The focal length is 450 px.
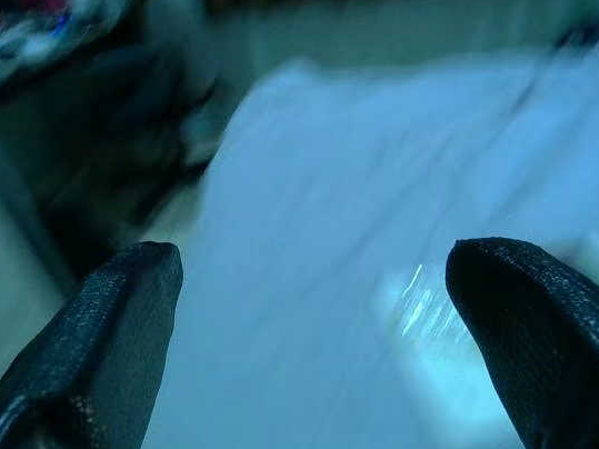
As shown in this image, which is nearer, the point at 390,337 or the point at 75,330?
the point at 75,330

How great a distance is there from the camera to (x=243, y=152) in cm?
87.9

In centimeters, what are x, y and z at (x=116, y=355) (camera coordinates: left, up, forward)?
(2.7, -1.9, 6.5)

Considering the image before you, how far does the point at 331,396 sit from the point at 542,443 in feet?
1.21

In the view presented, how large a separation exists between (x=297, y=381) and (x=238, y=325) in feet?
0.35

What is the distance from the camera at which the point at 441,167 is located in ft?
2.47

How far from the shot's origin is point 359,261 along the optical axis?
573 mm

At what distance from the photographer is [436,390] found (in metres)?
0.41

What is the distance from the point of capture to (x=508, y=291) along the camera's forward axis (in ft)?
0.27

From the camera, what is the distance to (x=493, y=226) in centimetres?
60.9

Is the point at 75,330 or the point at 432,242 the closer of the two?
the point at 75,330

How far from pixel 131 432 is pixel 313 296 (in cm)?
46.4

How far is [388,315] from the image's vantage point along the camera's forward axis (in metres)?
0.49

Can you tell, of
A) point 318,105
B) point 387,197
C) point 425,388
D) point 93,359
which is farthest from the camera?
point 318,105

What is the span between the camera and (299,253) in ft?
1.97

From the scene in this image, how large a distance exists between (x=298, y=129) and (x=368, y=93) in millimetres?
214

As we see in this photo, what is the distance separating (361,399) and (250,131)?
0.66 m

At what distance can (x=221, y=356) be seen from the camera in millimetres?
476

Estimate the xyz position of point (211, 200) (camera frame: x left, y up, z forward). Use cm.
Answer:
(15.0, 4.1, 75.3)

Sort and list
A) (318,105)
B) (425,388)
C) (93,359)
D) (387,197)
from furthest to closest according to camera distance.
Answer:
1. (318,105)
2. (387,197)
3. (425,388)
4. (93,359)

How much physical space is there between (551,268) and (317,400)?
1.237ft

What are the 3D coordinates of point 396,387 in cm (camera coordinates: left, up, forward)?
(-9.0, -15.3, 42.1)

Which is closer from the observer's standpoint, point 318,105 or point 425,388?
point 425,388
